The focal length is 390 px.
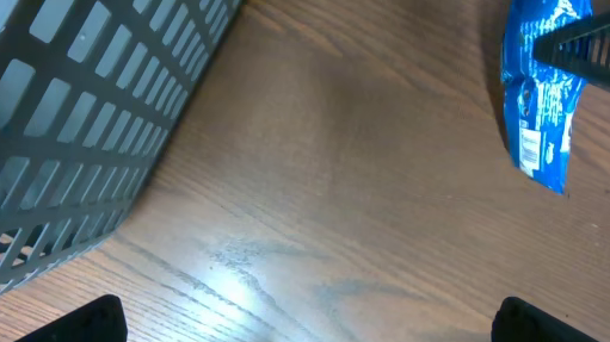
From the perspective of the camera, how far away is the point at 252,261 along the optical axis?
35.9cm

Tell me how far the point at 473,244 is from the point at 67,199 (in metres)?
0.34

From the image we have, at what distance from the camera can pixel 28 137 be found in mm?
157

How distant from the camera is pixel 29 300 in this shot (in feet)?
1.15

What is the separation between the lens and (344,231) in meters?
0.36

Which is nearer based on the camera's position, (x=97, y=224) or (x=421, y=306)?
(x=97, y=224)

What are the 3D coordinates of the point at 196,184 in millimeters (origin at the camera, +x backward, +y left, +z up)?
(-363, 101, -12)

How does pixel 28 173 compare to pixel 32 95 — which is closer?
pixel 32 95

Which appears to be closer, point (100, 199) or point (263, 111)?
point (100, 199)

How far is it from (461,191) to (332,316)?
0.562ft

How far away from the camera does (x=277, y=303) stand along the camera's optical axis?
357 mm

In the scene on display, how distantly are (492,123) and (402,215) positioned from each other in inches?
4.97

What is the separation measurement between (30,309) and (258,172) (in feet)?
0.80

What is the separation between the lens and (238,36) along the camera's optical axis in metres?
0.38

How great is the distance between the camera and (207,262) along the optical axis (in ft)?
1.17

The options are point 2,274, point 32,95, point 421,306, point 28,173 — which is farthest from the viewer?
point 421,306

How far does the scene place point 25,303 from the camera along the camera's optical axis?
349 millimetres

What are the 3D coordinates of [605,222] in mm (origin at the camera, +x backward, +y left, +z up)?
(-373, -295, -50)

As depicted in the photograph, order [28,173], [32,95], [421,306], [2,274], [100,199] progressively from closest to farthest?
1. [32,95]
2. [28,173]
3. [2,274]
4. [100,199]
5. [421,306]

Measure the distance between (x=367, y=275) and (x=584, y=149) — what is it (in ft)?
0.81

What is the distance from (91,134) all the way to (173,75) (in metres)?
0.09

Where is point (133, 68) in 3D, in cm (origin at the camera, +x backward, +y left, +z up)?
(-21.8, 9.6, 5.7)

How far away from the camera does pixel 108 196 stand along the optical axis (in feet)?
0.92
